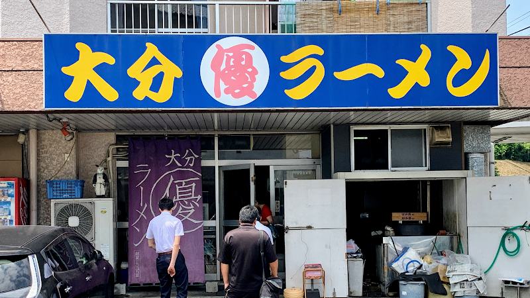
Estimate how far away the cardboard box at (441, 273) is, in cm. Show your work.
Opposite edges: (443, 265), (443, 282)
Real span ≈ 30.9 cm
Span in pixels = 282 − 265 = 17 px
Focal length ≈ 460 px
Depth = focal length × real span ÷ span in pixels = 460 × 30.9 ÷ 17 = 836.1 cm
